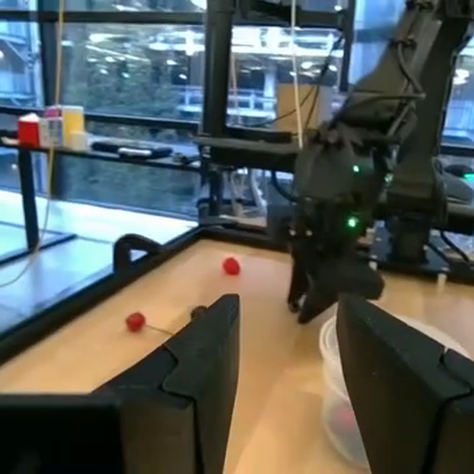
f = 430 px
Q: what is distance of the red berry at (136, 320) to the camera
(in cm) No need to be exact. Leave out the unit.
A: 46
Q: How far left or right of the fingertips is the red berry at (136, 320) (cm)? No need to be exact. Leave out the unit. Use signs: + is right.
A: -14
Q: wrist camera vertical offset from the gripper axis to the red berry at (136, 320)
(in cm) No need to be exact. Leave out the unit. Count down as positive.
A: +18
